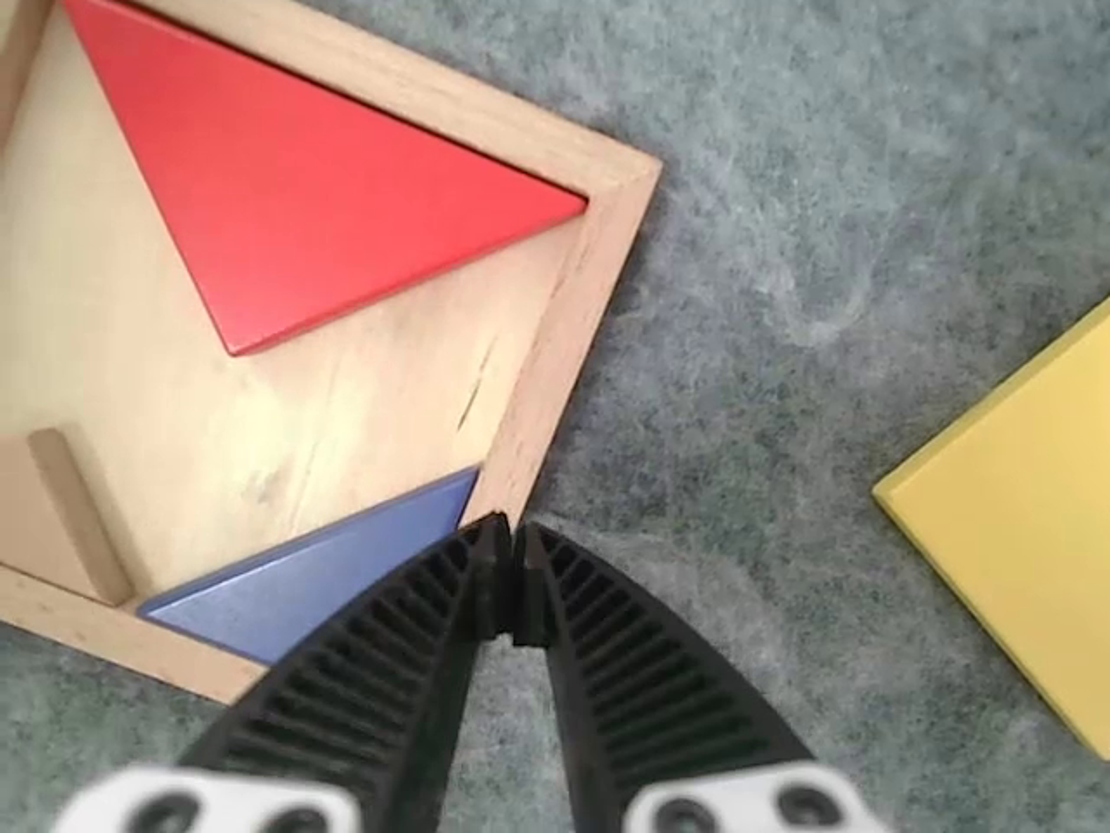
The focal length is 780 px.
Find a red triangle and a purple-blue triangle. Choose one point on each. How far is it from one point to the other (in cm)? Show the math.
Red triangle: at (306, 203), depth ≈ 14.0 cm
Purple-blue triangle: at (264, 603), depth ≈ 15.0 cm
Gap across the image ≈ 7.4 cm
Depth gap = 15.0 − 14.0 = 1.0 cm
Straight-line distance = √(gap across the image² + depth gap²) = √(7.4² + 1.0²) = 7.5 cm
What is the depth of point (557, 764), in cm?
15.8
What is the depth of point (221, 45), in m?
0.138
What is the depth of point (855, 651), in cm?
15.7
